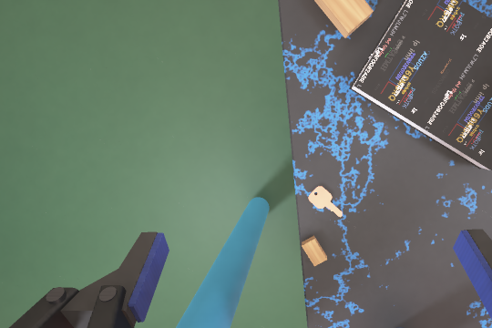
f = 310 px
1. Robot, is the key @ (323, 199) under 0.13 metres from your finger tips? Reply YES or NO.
NO.
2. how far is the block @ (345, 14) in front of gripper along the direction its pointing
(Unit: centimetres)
26.9 centimetres.
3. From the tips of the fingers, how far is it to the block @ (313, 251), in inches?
10.7 inches.
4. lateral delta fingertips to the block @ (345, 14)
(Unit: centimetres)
Right 5.4 centimetres.
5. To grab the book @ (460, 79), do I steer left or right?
Right.
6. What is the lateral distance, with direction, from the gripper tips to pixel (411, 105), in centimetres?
Right 12.2 centimetres.
